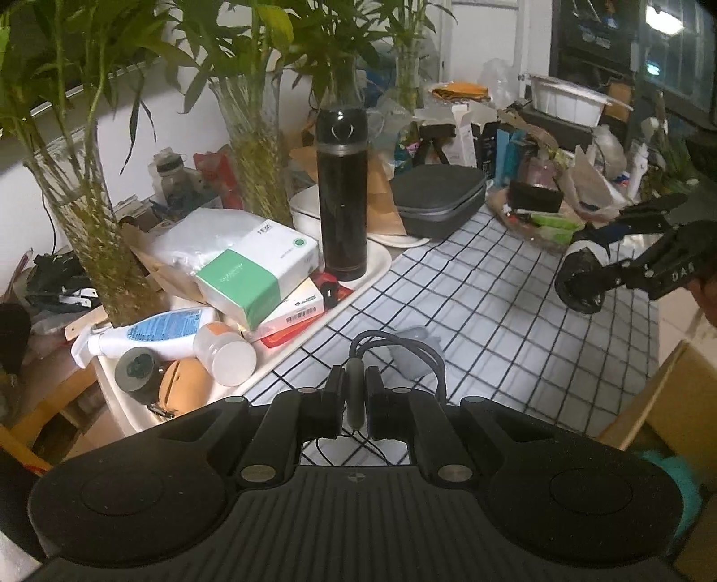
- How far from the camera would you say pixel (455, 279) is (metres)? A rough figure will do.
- 0.49 m
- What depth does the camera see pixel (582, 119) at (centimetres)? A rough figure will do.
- 63 cm
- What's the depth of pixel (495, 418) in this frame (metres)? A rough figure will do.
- 0.08 m
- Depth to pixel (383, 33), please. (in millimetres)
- 479 mm
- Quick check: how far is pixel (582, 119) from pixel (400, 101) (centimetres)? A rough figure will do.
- 49 cm
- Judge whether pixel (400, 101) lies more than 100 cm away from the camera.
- Nope
